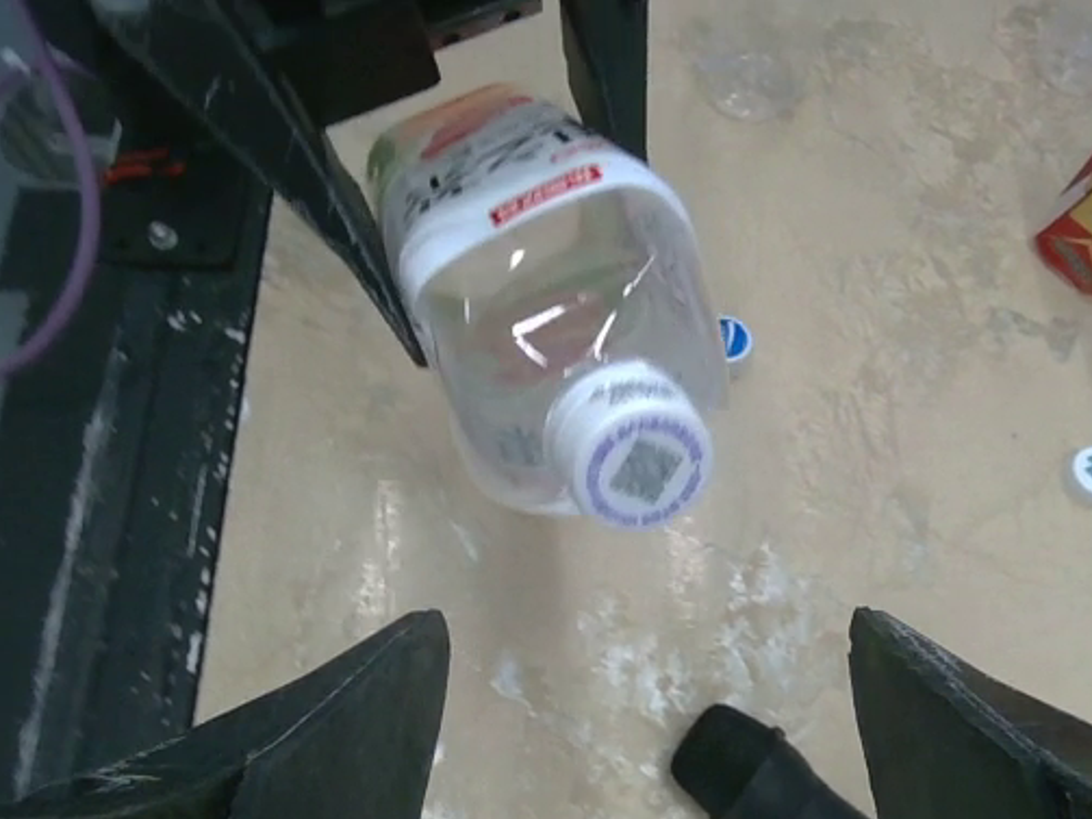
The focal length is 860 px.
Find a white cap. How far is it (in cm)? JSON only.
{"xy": [626, 433], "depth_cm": 15.7}
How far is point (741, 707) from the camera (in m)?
0.407
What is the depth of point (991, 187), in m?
0.531
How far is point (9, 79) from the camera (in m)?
0.477
